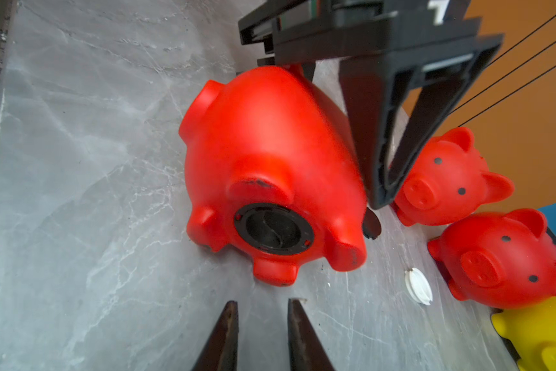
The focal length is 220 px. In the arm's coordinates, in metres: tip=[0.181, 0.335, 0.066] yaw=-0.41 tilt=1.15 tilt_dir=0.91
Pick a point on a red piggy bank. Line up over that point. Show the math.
Red piggy bank: at (499, 254)
Spot straight below the gripper: (222, 323)
Gap right in the picture ≈ 0.271 m
Gap up in the picture ≈ 0.068 m
Picture right, in the arm's axes = (cos(yaw), sin(yaw)) = (cos(-0.41), sin(-0.41)) = (0.917, -0.399)
Picture up, in the arm's axes = (-sin(yaw), cos(yaw)) = (0.399, 0.917)
Move = gap right × picture right + gap up × picture up = 0.271 × (0.917, -0.399) + 0.068 × (0.399, 0.917) = (0.276, -0.046) m
New position = tip + move = (0.181, 0.335) + (0.276, -0.046) = (0.457, 0.289) m
Length of the move = √(0.276² + (-0.046)²) = 0.280 m
Lined up already (within 0.02 m)? 0.280 ≥ 0.02, so no
